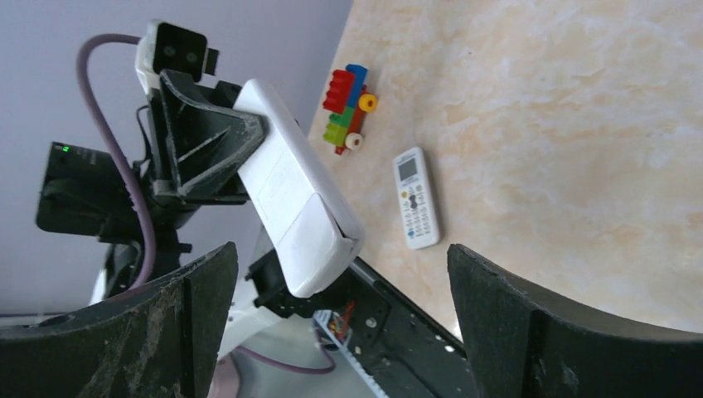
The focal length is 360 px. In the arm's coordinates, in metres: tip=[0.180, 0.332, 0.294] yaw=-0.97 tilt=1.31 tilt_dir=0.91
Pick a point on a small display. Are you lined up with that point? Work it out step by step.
Small display: at (409, 169)
Spot straight below the gripper: (578, 283)
Error right in the picture ≈ -0.166 m
Error up in the picture ≈ 0.156 m
Picture right, in the arm's axes = (cos(yaw), sin(yaw)) = (cos(-0.97), sin(-0.97)) = (0.565, -0.825)
Picture up, in the arm's axes = (-sin(yaw), cos(yaw)) = (0.825, 0.565)
Move = error right × picture right + error up × picture up = -0.166 × (0.565, -0.825) + 0.156 × (0.825, 0.565) = (0.035, 0.225) m
Goal = tip + move = (0.180, 0.332) + (0.035, 0.225) = (0.215, 0.557) m
Distance to move = √(0.035² + 0.225²) = 0.228 m
Lined up (within 0.02 m)? 0.228 ≥ 0.02, so no
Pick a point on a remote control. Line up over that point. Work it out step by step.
Remote control: at (420, 225)
Spot straight below the gripper: (578, 283)
Error right in the picture ≈ -0.156 m
Error up in the picture ≈ 0.079 m
Picture right, in the arm's axes = (cos(yaw), sin(yaw)) = (cos(-0.97), sin(-0.97)) = (0.565, -0.825)
Picture up, in the arm's axes = (-sin(yaw), cos(yaw)) = (0.825, 0.565)
Move = error right × picture right + error up × picture up = -0.156 × (0.565, -0.825) + 0.079 × (0.825, 0.565) = (-0.023, 0.173) m
Goal = tip + move = (0.180, 0.332) + (-0.023, 0.173) = (0.157, 0.505) m
Distance to move = √((-0.023)² + 0.173²) = 0.175 m
Lined up already (within 0.02 m)? 0.175 ≥ 0.02, so no
